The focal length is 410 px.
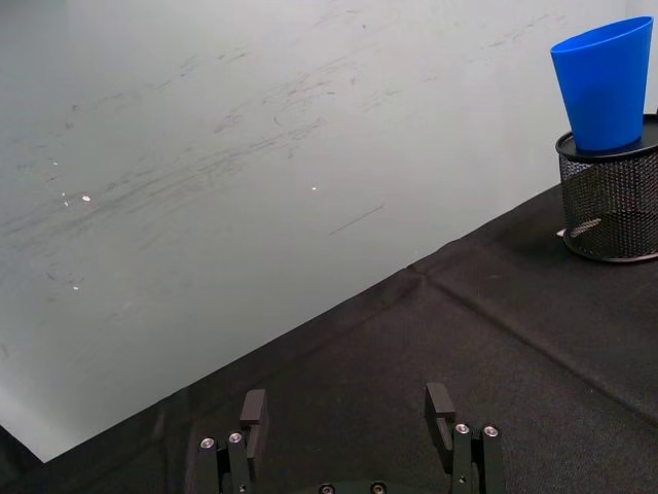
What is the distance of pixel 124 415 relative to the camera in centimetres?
70.3

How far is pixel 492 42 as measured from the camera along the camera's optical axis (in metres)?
0.737

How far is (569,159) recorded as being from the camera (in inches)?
12.82

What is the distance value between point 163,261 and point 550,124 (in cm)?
79.9

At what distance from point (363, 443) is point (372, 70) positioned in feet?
1.917

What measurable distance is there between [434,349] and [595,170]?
188 millimetres

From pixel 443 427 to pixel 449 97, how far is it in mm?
696

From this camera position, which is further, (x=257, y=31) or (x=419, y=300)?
(x=257, y=31)

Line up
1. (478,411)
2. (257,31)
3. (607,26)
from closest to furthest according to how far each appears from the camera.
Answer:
(478,411) → (607,26) → (257,31)

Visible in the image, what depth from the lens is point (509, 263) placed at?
1.272 feet

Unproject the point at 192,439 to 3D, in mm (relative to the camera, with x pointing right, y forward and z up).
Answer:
(-117, 340, -169)

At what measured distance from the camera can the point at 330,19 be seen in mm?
630

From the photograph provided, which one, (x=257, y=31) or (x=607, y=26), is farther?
(x=257, y=31)

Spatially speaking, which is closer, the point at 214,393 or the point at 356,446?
the point at 356,446

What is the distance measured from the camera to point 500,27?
73.4cm

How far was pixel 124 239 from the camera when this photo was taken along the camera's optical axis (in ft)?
2.035

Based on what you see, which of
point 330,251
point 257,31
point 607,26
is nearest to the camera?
point 607,26

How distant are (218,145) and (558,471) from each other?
576 mm

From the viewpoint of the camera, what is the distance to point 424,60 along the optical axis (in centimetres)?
70.2

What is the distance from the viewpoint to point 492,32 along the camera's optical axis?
731mm

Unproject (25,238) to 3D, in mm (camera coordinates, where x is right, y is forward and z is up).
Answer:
(-437, 574, 3)

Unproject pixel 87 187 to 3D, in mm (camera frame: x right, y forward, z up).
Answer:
(-352, 583, 76)

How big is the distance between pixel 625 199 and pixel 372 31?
494 mm
